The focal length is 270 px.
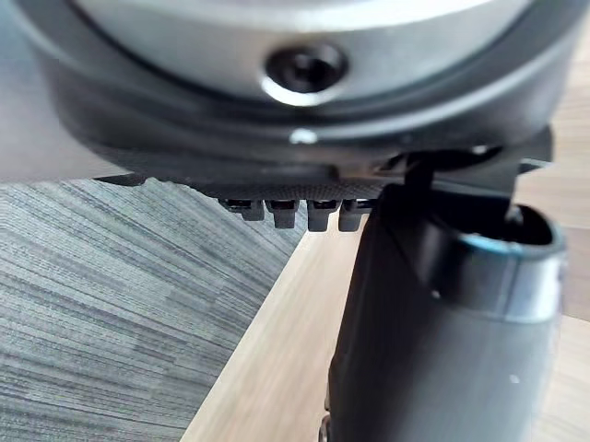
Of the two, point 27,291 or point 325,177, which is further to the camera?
point 27,291

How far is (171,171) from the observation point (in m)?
0.06

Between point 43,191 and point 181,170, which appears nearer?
point 181,170

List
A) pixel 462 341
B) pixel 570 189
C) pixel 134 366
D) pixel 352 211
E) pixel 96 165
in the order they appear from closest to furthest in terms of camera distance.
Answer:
pixel 462 341, pixel 96 165, pixel 352 211, pixel 570 189, pixel 134 366

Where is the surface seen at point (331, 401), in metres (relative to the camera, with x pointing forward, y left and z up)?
(0.070, -0.006, -0.041)

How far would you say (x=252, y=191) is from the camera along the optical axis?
86mm

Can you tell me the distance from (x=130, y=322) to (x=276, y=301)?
29.7 centimetres

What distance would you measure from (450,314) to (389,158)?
0.103ft

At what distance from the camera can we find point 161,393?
0.57 m

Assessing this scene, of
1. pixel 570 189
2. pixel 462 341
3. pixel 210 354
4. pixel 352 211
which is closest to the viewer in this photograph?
pixel 462 341

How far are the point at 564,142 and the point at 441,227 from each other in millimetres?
417

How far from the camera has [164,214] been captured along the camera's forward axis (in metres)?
0.50

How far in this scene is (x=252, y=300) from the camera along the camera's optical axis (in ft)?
2.20

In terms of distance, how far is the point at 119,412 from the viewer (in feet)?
1.70

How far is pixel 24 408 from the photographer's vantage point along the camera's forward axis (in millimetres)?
419

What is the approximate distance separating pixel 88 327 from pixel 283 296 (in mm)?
374

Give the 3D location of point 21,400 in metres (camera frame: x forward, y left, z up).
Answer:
(0.415, 0.442, -0.250)

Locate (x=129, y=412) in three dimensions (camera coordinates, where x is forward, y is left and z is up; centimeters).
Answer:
(53.0, 34.1, -33.6)

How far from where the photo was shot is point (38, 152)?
0.06 meters

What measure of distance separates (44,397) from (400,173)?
63.7cm

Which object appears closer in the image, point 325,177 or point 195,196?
point 325,177

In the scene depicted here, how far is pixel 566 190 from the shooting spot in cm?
36.9

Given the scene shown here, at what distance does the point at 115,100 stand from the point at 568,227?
564mm
